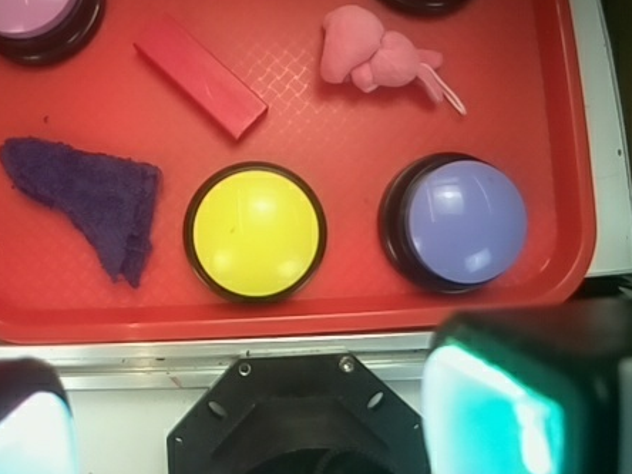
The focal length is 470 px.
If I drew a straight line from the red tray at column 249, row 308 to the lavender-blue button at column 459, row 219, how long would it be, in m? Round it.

~0.14 m

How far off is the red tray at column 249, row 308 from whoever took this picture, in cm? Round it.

~30 cm

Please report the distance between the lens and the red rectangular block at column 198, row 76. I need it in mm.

~293 mm

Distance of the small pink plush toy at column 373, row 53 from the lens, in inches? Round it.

~11 in

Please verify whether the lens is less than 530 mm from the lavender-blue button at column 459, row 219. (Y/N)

Y

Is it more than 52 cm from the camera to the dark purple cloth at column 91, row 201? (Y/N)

N

